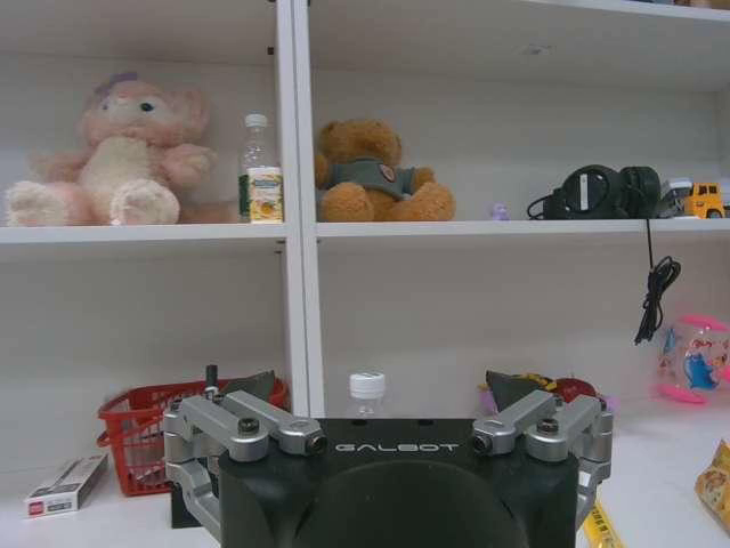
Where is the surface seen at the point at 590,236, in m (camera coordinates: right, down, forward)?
(0.374, -0.066, 0.722)

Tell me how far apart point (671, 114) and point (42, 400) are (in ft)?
4.412

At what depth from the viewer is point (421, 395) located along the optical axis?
844 mm

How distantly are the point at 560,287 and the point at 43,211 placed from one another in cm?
88.1

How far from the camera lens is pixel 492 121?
35.15 inches

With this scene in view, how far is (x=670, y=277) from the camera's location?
639 millimetres

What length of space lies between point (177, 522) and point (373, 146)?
1.911 ft

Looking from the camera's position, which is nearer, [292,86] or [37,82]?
[292,86]

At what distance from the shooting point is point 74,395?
714 mm

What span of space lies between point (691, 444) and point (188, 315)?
0.822 m

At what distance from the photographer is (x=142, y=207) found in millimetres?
540

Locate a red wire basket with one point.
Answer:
[135, 441]

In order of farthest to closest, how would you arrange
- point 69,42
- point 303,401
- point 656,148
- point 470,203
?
1. point 656,148
2. point 470,203
3. point 69,42
4. point 303,401

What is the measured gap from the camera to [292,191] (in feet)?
1.855

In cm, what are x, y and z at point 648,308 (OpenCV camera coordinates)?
(43.4, 4.7, 66.7)

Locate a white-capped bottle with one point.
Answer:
(367,394)

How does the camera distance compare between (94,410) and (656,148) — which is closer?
(94,410)

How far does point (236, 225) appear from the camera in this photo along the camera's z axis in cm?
54.9

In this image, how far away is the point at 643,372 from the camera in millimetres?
946
